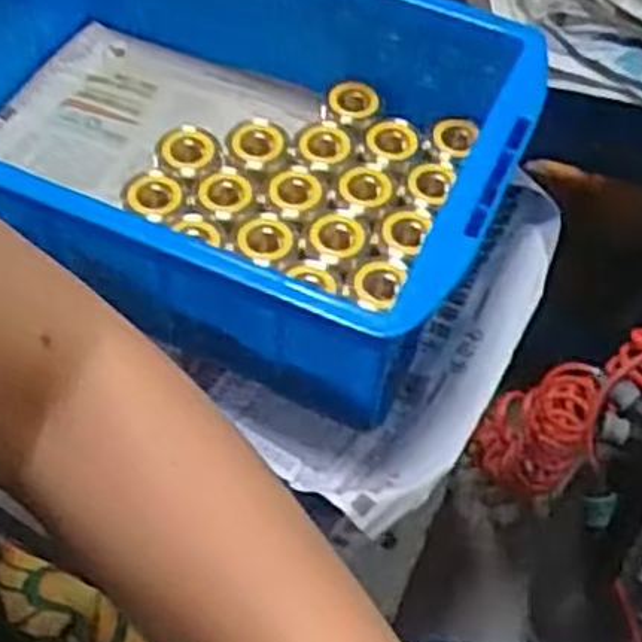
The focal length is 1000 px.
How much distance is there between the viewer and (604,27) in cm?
83.5

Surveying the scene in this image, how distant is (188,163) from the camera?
59.5 cm

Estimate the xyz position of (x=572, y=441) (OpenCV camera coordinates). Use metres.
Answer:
(0.242, 0.116, 0.977)

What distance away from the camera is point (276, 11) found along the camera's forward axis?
2.047ft

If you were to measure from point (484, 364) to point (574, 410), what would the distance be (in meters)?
0.448

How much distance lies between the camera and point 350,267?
56.2 cm

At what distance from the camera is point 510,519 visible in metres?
1.201

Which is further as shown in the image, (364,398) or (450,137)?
(450,137)

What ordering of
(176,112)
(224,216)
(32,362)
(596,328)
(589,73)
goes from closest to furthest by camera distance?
(32,362)
(224,216)
(176,112)
(589,73)
(596,328)

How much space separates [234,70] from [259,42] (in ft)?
0.102

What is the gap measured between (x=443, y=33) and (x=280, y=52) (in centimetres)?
11.0

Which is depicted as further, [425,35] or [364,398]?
[425,35]

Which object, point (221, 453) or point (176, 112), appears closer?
point (221, 453)

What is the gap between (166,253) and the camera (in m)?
0.475

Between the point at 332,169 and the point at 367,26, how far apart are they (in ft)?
0.315

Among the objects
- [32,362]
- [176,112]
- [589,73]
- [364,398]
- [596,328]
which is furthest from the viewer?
[596,328]

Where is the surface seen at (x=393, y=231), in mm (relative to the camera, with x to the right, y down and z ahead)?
(42, -51, 573)

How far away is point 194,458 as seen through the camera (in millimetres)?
332

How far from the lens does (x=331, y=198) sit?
0.586m

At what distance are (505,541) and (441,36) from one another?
0.746 metres

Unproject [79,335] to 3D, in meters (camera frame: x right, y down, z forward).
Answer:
(-0.081, 0.005, 0.336)

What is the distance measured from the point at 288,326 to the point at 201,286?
1.85 inches

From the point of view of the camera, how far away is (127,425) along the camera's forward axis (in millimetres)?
332
